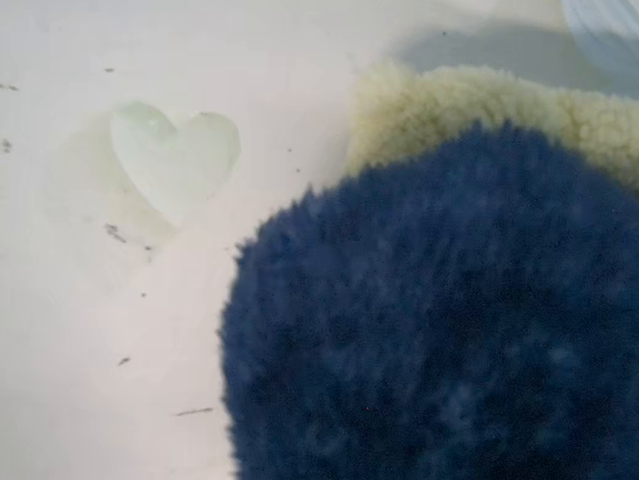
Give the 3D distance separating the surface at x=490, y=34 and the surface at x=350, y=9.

Best guess: 52 millimeters.

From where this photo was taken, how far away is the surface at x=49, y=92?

Roughly 142 millimeters from the viewpoint.

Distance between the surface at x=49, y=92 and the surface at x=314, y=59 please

roughly 74 millimeters

